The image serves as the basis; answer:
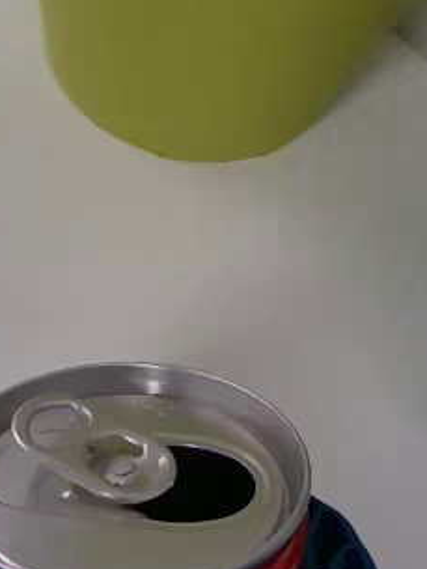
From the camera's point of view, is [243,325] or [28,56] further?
[28,56]

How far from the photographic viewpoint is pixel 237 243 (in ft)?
1.107

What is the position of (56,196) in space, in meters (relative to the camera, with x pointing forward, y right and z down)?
(0.326, -0.071, -0.040)

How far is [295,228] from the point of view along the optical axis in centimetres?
34.8

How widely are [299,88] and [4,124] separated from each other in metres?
0.136

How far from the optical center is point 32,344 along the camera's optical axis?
0.296 meters

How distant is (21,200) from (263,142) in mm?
116

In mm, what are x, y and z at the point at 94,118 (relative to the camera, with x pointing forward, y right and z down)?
(344, -57, -80)

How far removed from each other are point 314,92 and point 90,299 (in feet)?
0.437

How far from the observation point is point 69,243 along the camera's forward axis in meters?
0.318

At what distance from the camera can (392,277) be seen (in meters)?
0.349

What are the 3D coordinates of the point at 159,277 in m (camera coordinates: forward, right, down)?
(0.322, -0.024, -0.003)

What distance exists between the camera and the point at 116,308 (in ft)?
1.021

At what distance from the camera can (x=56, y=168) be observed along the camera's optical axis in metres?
0.332

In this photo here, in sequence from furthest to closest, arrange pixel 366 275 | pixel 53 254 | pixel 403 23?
pixel 403 23 > pixel 366 275 > pixel 53 254

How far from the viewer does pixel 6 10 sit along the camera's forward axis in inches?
14.26

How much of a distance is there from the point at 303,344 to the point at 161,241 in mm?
77

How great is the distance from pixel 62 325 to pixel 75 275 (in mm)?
24

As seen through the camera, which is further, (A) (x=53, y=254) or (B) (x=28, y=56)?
(B) (x=28, y=56)

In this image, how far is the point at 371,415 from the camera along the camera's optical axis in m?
0.319

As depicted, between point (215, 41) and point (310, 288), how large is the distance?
12.0 centimetres

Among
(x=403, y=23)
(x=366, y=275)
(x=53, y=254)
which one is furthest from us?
(x=403, y=23)
